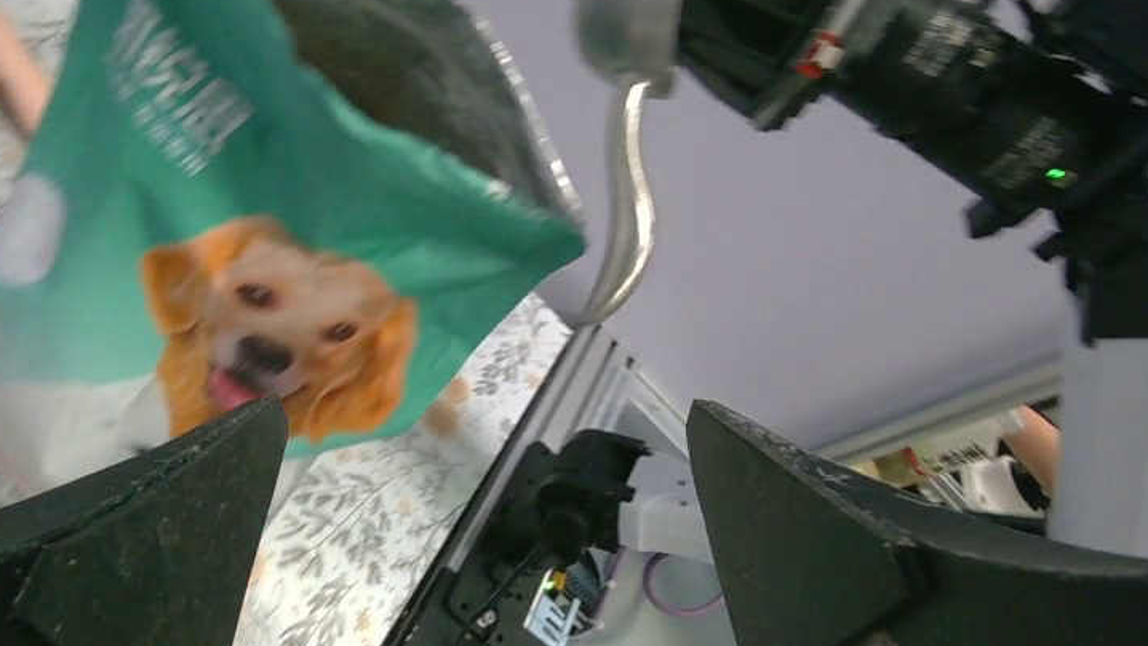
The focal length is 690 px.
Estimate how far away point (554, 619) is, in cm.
60.2
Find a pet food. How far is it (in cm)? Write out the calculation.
Pixel: (283, 221)
Edges: (30, 154), (470, 352)
Span in pixels = √((470 - 30)² + (352 - 154)²) = 482 px
True span ≈ 18.2 cm
Depth = focal length · true span / span in pixels = 690 · 18.2 / 482 = 26.1 cm
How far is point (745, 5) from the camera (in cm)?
28.3
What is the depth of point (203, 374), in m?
0.29
